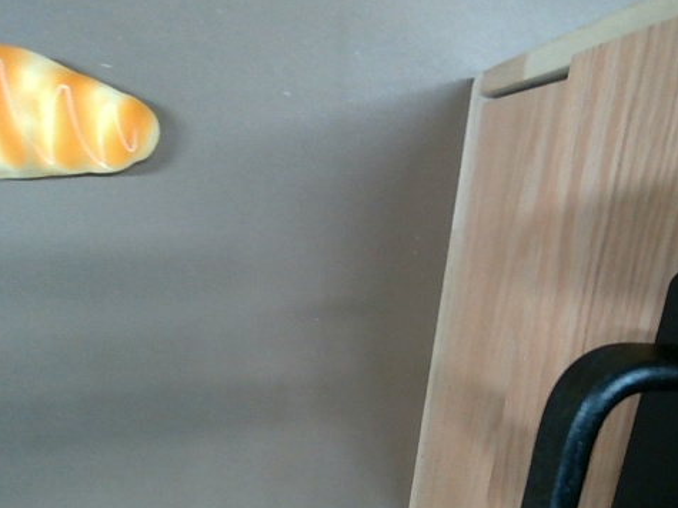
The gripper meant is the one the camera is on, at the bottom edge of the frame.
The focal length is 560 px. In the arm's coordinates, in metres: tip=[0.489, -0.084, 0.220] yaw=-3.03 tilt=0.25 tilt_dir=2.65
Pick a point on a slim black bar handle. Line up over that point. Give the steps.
Slim black bar handle: at (567, 474)
Spot straight below the gripper: (324, 307)
Offset right in the picture ≈ 0.038 m
Offset up in the picture ≈ 0.031 m (measured in the arm's xy plane; from this camera angle, the point appears below the landing spot)
Picture right, in the arm's axes = (cos(yaw), sin(yaw)) = (cos(-3.03), sin(-3.03)) = (-0.994, -0.111)
Picture up, in the arm's axes = (-sin(yaw), cos(yaw)) = (0.111, -0.994)
Move = offset right × picture right + offset up × picture up = 0.038 × (-0.994, -0.111) + 0.031 × (0.111, -0.994) = (-0.034, -0.035) m
Target = tip + move = (0.489, -0.084) + (-0.034, -0.035) = (0.455, -0.119) m
Distance to move = √((-0.034)² + (-0.035)²) = 0.049 m
Lined up to begin with (within 0.02 m)? 0.049 ≥ 0.02, so no
